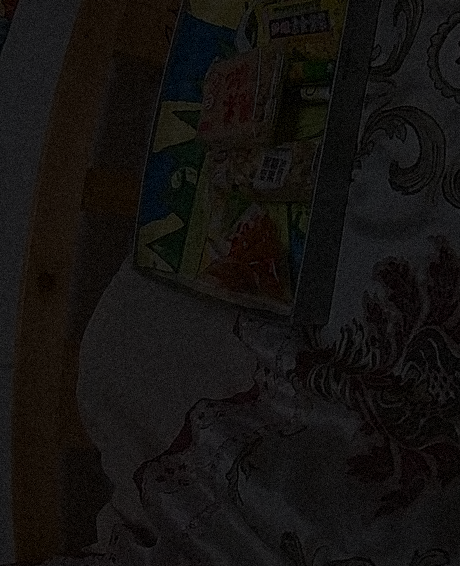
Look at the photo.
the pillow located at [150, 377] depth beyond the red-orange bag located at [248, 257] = 112 millimetres
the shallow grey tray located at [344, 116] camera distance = 374 millimetres
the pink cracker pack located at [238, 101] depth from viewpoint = 425 millimetres
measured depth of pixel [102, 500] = 615 millimetres
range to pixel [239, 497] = 356 millimetres
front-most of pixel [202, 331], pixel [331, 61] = pixel [331, 61]
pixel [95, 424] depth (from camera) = 541 millimetres
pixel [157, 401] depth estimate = 515 millimetres
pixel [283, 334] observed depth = 425 millimetres
